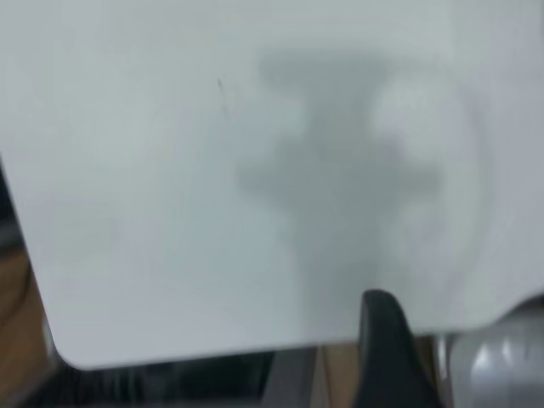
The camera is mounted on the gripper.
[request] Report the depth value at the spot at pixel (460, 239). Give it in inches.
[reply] It's about 17.2 in away.
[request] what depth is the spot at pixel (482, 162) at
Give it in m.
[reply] The depth is 0.419 m.
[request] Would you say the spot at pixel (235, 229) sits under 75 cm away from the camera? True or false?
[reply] true
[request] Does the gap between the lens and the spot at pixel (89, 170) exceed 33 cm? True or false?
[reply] true
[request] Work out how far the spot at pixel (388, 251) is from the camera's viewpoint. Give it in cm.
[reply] Roughly 44.7 cm.
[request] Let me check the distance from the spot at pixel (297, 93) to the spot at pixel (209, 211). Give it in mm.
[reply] Estimated: 129 mm.
